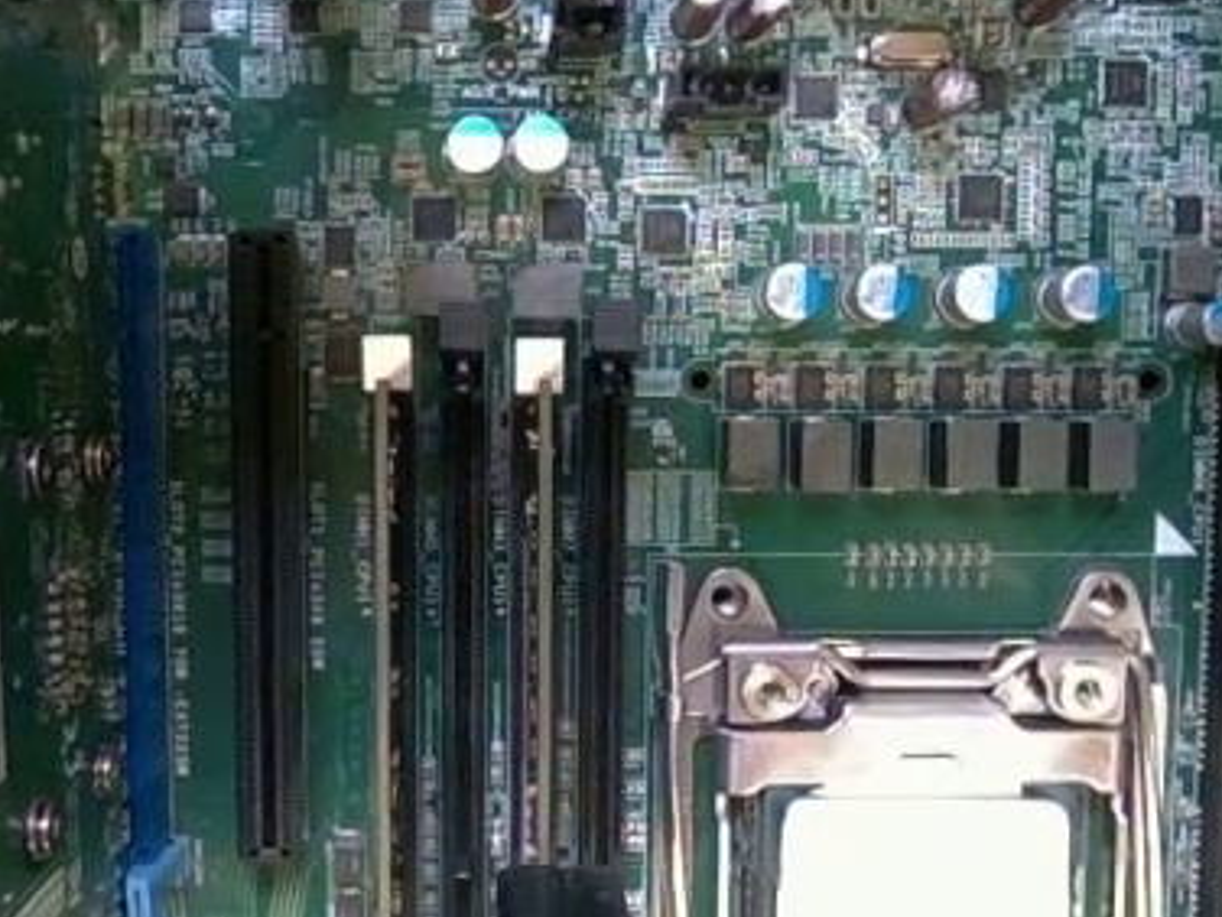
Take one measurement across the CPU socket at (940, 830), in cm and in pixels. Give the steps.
Physical span ≈ 7.5 cm
Edge pixels: (658, 828), (1162, 832)
Apparent span = √((1162 - 658)² + (832 - 828)²) = 504 px
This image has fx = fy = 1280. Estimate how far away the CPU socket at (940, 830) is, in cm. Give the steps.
Distance from the camera = focal length × physical span / apparent span = 1280 × 7.5 / 504 = 19.0 cm
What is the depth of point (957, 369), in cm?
18.6
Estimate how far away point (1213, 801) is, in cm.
19.1
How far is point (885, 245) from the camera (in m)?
0.186
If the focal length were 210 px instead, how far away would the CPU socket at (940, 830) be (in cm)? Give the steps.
Distance from the camera = focal length × physical span / apparent span = 210 × 7.5 / 504 = 3.1 cm
